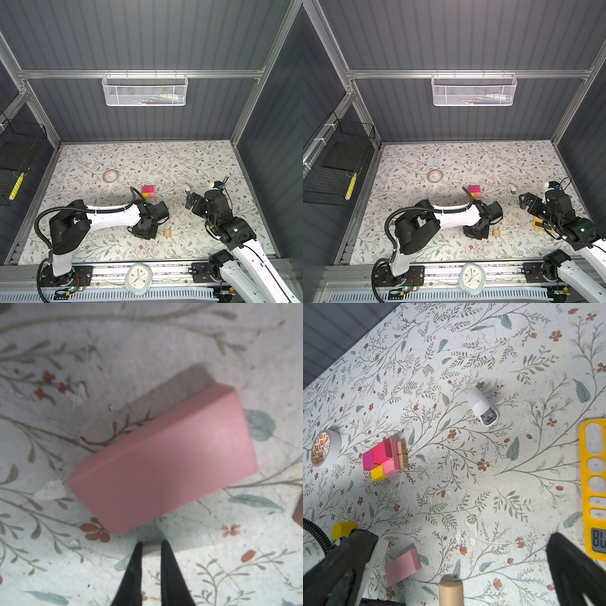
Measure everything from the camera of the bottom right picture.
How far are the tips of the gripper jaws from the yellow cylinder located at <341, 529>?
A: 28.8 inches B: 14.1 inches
B: 14.1 inches

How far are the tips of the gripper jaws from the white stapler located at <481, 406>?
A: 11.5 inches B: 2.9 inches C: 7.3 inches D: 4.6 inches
C: 7.3 inches

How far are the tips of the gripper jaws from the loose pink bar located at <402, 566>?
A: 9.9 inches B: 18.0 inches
A: 9.9 inches

